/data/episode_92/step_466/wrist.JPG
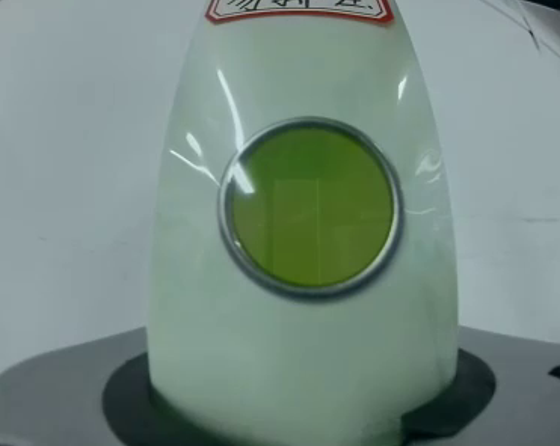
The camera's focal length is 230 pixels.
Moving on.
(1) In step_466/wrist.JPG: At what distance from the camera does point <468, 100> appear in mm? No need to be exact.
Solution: 489
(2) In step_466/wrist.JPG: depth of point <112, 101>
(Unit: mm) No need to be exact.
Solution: 430
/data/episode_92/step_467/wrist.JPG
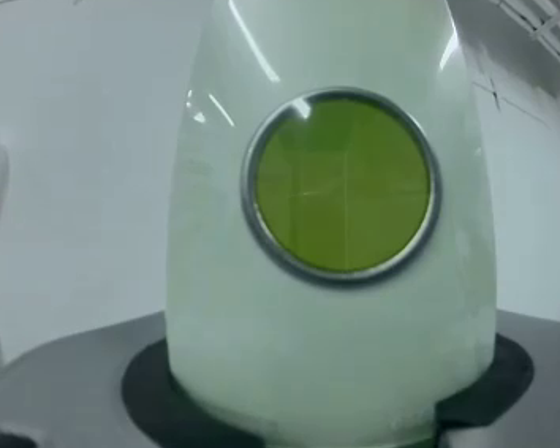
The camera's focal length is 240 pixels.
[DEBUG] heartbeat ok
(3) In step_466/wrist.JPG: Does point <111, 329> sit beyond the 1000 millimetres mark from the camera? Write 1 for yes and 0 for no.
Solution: 0
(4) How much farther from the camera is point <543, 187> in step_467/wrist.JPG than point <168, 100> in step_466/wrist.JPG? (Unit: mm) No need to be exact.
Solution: 528
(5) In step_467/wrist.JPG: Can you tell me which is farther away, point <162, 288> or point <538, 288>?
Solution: point <538, 288>
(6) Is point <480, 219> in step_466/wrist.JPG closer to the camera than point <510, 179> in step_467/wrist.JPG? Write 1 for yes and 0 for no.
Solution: 1
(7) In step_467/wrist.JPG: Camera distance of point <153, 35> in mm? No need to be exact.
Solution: 713
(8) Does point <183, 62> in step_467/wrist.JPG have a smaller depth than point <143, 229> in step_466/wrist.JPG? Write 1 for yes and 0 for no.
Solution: 0
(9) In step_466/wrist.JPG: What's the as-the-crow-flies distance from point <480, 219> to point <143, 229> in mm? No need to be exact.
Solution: 818
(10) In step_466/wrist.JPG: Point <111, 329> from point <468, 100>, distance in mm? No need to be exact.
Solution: 1107
